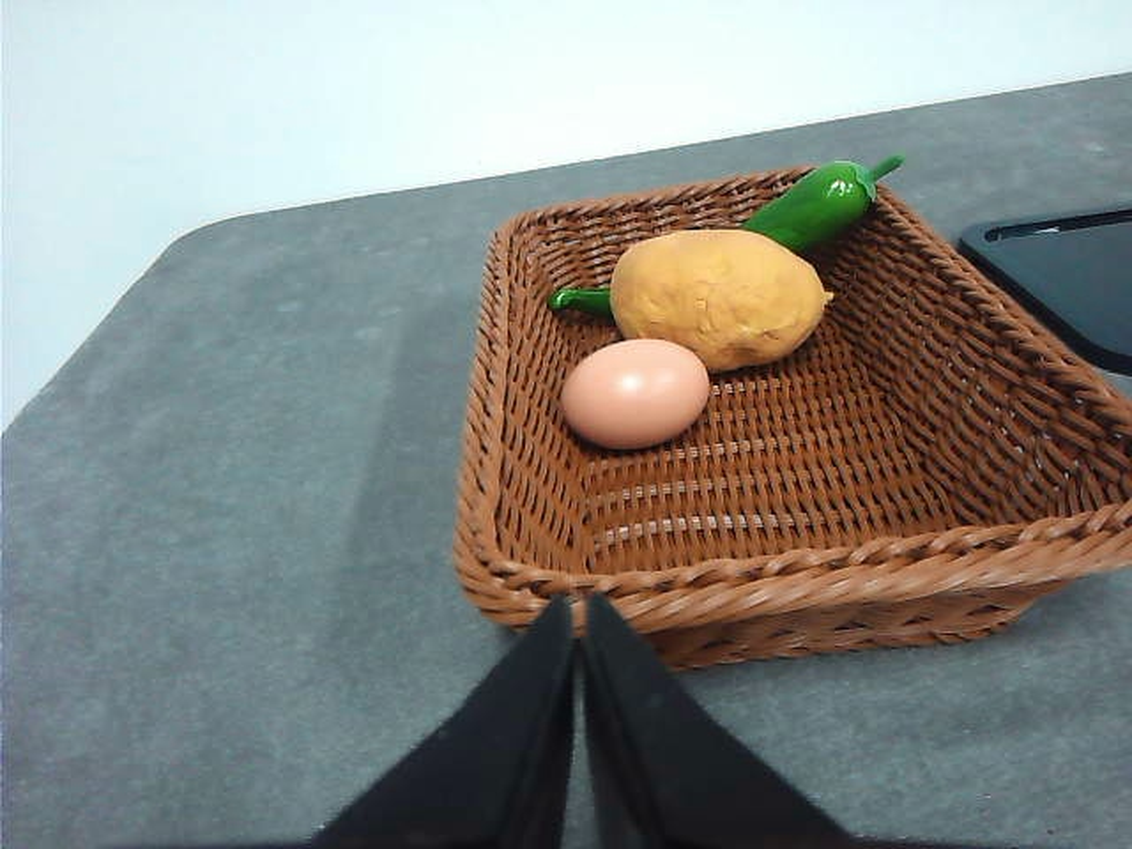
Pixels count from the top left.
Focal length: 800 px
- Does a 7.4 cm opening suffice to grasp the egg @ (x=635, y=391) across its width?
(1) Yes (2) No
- (1)
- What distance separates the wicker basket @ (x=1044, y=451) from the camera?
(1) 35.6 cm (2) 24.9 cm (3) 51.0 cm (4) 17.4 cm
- (2)
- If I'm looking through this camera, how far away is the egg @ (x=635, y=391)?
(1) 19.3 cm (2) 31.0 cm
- (2)
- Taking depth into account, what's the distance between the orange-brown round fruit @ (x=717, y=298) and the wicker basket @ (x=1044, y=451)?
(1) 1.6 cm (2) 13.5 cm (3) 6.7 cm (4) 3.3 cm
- (2)
